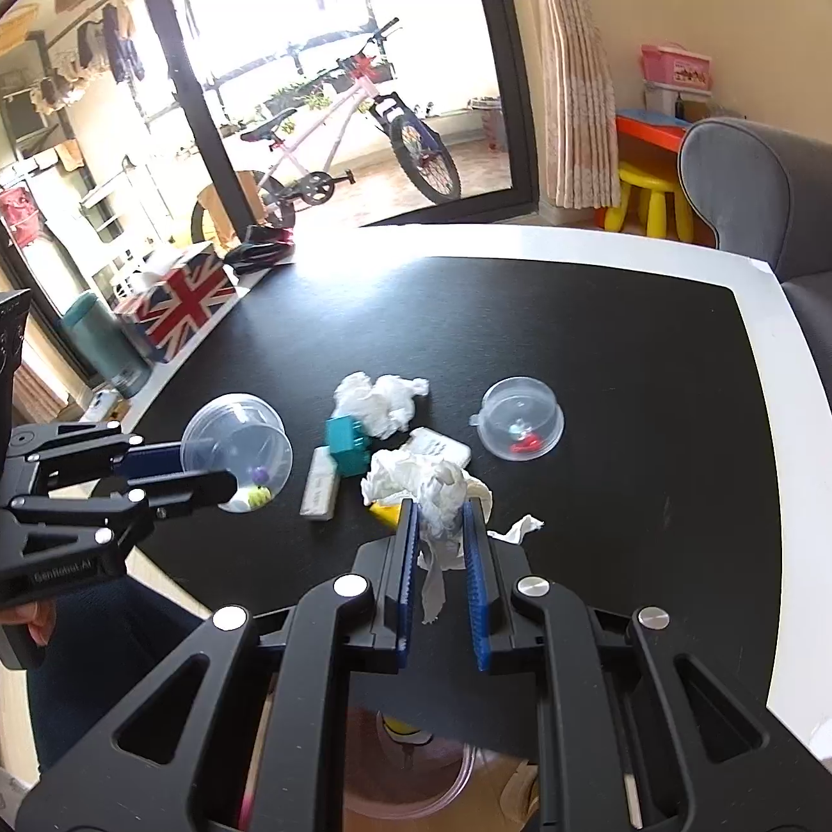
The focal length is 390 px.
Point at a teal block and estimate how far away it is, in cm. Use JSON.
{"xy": [348, 445], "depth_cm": 25.8}
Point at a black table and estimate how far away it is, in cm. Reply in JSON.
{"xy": [630, 384], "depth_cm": 28.0}
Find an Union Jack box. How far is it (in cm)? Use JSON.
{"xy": [182, 301], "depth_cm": 45.1}
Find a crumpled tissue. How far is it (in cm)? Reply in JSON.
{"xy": [438, 496], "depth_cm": 11.0}
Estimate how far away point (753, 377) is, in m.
0.256
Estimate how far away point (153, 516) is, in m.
0.128
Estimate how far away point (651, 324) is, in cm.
31.7
